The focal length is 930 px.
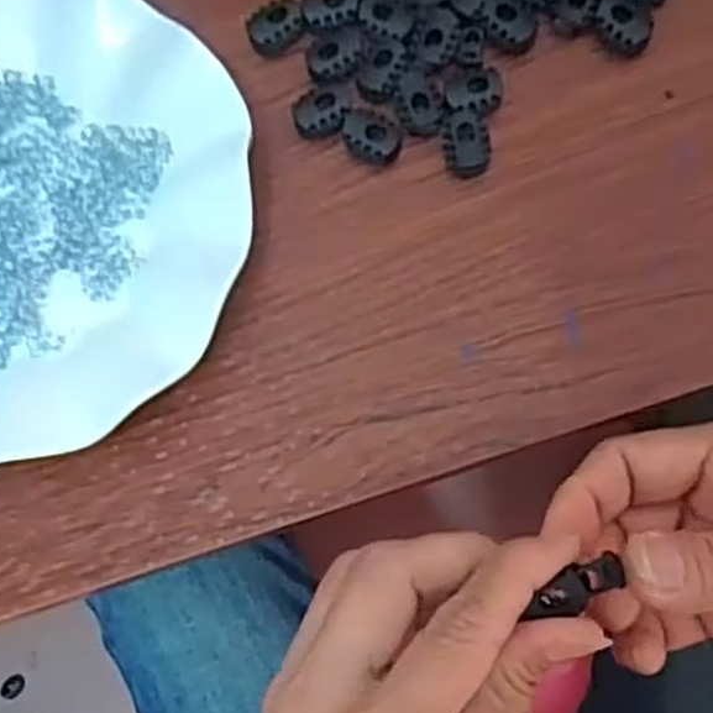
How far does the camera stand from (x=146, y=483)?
1.146ft

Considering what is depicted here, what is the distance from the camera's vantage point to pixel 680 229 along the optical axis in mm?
353

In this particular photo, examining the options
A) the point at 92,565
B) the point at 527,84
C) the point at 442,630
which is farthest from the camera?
the point at 527,84

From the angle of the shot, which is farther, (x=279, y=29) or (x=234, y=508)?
(x=279, y=29)

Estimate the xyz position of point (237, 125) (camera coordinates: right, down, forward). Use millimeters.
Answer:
(-42, -79, 357)

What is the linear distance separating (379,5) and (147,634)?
0.898 ft

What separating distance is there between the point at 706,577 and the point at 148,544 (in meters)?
0.202

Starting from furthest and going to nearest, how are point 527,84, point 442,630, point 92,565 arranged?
point 527,84 → point 92,565 → point 442,630

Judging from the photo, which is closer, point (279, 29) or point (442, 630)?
point (442, 630)

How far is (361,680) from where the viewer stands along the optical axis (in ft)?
0.757

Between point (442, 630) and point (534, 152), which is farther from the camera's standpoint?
point (534, 152)

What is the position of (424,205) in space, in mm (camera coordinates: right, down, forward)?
(26, -54, 370)

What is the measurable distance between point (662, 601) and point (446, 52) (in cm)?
23.0

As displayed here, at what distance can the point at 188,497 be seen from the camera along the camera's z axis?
1.136 ft

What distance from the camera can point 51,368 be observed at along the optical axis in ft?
1.149

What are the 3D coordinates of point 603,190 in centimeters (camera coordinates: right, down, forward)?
(9.2, -5.8, 36.1)

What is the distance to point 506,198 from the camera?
0.365 m

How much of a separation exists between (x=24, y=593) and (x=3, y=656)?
1.803 feet

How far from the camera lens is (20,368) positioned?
353mm

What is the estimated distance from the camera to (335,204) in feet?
1.221

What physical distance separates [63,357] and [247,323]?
2.72 inches

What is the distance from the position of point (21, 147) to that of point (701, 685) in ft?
1.228

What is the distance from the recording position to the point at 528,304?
13.96 inches
